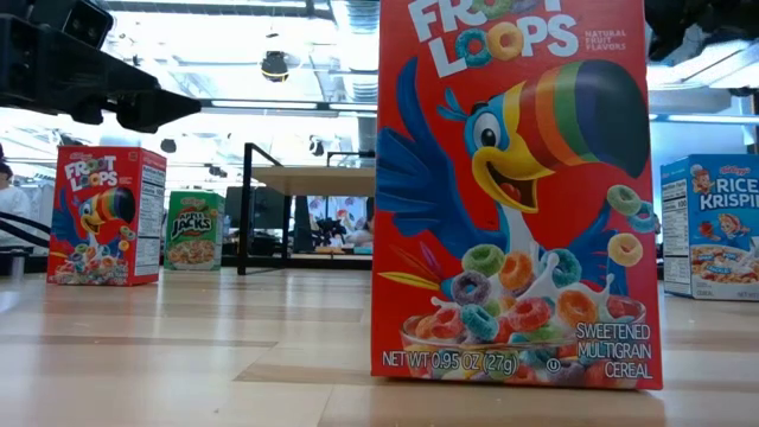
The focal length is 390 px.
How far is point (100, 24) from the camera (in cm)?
38.0
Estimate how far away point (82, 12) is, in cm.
35.6
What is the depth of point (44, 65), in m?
0.29
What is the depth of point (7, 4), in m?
0.36
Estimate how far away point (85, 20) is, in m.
0.36
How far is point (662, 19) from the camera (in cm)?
42.6
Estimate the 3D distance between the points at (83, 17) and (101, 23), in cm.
2.1
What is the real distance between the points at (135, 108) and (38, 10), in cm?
10.8
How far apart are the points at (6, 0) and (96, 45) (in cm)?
7.5
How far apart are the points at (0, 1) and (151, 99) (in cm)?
13.9
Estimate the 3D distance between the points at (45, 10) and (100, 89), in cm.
10.4
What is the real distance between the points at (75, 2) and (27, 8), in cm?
7.4
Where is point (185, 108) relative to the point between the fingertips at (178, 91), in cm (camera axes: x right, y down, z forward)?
-1.2, 0.5, 3.8
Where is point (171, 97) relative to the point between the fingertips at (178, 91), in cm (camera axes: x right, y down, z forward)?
-2.8, -0.6, 4.0
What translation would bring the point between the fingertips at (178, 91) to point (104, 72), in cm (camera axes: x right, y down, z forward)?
-3.3, 0.1, -5.2
